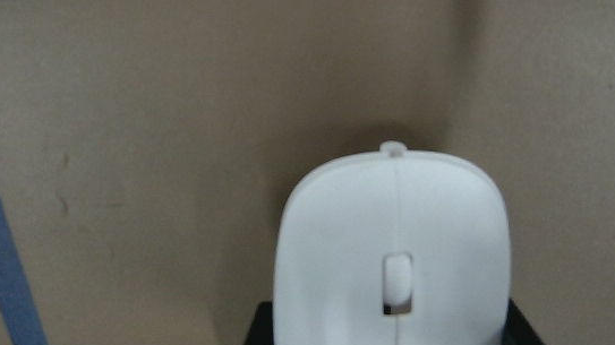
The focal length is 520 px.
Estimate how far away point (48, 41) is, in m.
0.114
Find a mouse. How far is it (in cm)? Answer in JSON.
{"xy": [393, 262], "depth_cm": 11.9}
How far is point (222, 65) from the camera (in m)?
0.120
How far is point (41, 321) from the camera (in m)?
0.150
